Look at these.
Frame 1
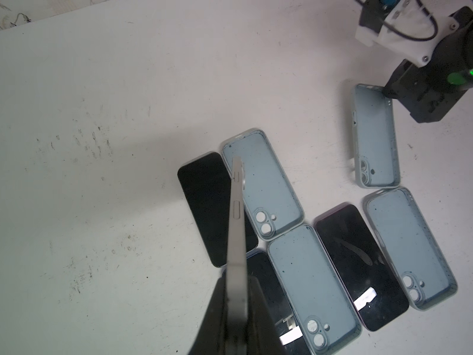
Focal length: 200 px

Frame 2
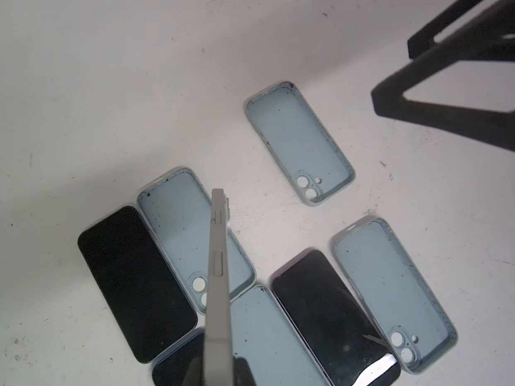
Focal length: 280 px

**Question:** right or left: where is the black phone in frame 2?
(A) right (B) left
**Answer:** (B)

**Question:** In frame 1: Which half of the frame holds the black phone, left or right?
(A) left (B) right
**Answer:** (B)

